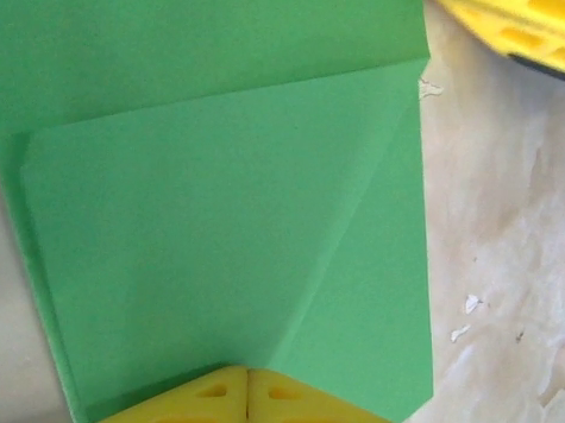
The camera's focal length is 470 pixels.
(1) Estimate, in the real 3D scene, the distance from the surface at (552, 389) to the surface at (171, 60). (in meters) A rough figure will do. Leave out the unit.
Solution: 0.22
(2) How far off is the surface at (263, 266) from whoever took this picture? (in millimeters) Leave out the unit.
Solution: 92
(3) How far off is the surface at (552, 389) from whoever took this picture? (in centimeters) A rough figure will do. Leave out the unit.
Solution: 21
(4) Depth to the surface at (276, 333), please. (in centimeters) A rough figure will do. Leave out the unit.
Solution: 10
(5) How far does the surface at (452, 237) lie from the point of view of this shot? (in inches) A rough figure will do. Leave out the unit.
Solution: 5
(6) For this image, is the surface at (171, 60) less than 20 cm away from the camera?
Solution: yes
